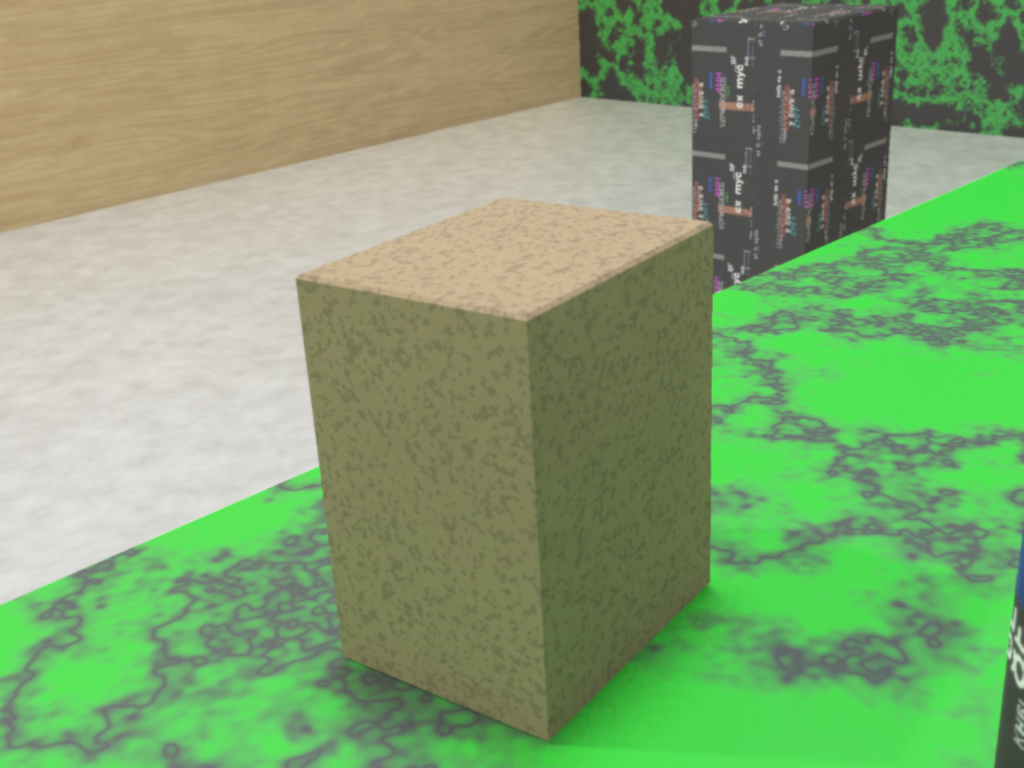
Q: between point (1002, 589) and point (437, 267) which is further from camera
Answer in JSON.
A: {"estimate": "point (1002, 589)"}
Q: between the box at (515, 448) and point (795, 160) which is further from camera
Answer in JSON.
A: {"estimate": "point (795, 160)"}
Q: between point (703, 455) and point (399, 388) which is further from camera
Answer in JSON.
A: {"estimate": "point (703, 455)"}
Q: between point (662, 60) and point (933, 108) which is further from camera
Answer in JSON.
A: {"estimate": "point (662, 60)"}
